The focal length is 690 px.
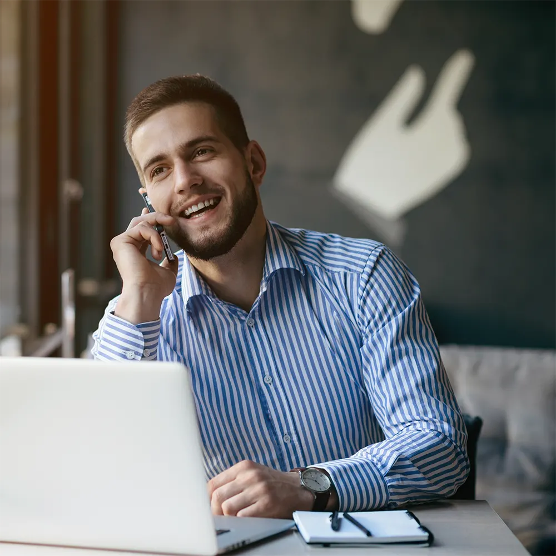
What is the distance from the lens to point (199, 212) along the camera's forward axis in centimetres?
167

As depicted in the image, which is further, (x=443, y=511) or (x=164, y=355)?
(x=164, y=355)

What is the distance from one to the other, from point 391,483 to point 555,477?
6.46 ft

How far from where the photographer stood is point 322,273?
1623 millimetres

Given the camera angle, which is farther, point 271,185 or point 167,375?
point 271,185

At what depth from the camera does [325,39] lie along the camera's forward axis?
11.9ft

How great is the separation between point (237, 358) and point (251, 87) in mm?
2457

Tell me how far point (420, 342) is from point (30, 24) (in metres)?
2.12

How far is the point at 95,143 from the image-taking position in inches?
137

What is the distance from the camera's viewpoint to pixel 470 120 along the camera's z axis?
11.8 feet

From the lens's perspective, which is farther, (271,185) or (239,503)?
(271,185)

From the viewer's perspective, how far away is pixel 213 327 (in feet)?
5.23

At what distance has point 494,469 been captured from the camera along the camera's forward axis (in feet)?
9.21

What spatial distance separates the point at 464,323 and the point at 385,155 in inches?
39.2

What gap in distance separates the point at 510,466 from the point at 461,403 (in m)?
0.35

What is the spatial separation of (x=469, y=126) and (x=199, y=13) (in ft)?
5.10

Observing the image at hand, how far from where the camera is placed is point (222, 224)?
1.66 m

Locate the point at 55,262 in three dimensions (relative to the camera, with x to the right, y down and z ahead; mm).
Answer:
(-972, -67, 2994)

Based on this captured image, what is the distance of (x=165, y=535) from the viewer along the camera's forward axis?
88 cm

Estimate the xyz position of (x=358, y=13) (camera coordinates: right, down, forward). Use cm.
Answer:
(42, -139, 360)

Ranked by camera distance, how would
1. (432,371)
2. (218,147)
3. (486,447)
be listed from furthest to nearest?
(486,447)
(218,147)
(432,371)

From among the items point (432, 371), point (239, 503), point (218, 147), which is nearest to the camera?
point (239, 503)

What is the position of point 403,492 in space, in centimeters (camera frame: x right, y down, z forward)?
(22, 37, 118)
